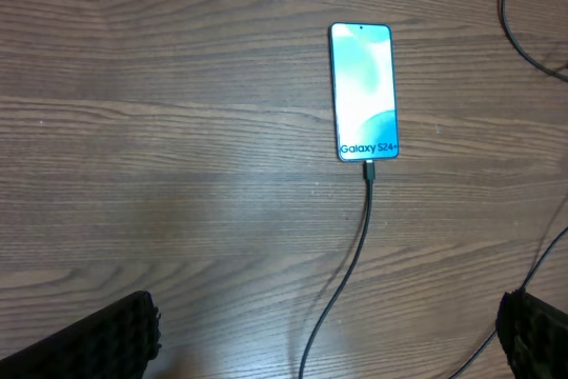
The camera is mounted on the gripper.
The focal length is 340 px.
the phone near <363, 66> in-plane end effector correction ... right: 4.9 centimetres / up: 2.6 centimetres
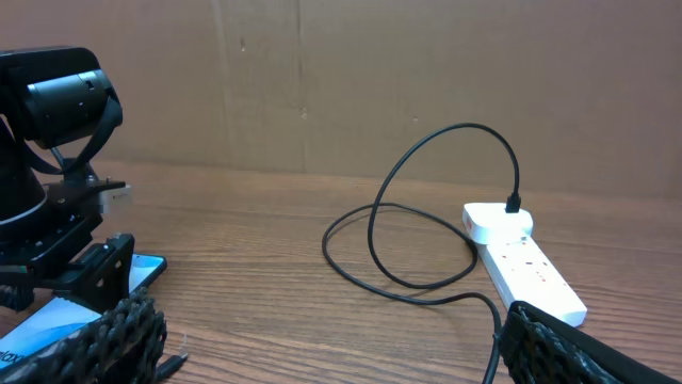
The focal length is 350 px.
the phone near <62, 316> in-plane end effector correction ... left: 26.2 centimetres / down: 17.2 centimetres
